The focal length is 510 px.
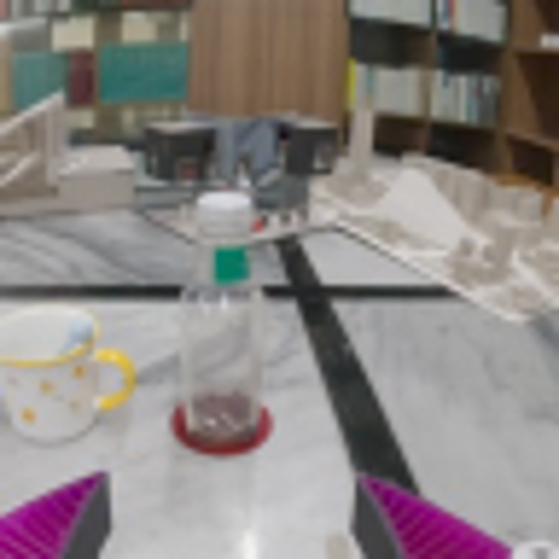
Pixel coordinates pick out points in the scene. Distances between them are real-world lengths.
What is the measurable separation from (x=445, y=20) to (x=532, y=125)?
78.5 centimetres

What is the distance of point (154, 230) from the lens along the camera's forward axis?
0.928 meters

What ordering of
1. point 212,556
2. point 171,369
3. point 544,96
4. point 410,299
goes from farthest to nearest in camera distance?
1. point 544,96
2. point 410,299
3. point 171,369
4. point 212,556

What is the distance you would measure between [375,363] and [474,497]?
21.2cm

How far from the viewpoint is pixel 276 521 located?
1.144ft

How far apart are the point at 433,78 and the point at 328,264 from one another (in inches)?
81.31

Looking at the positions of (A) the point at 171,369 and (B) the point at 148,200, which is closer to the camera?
(A) the point at 171,369

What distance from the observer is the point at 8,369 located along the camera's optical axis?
0.360 metres

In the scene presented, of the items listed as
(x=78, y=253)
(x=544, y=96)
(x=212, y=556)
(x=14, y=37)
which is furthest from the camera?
(x=544, y=96)

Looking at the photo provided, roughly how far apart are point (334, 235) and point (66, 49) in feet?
6.394

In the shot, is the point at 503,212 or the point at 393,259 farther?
the point at 503,212

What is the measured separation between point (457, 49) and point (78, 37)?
2178mm

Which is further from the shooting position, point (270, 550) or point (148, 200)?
point (148, 200)

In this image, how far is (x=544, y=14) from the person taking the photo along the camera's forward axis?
2.309 meters

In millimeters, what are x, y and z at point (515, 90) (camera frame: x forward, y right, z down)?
(2492, 1339, -1053)

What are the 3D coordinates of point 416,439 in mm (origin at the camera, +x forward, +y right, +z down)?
(444, 129, 146)

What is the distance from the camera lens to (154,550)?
312 millimetres

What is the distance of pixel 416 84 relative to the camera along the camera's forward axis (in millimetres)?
2426

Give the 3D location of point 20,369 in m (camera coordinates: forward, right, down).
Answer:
(0.359, -0.202, 0.071)

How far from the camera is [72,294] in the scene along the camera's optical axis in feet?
2.176

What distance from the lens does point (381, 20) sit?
2304 mm

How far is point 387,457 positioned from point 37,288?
527 mm

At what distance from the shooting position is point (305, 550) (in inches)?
12.78
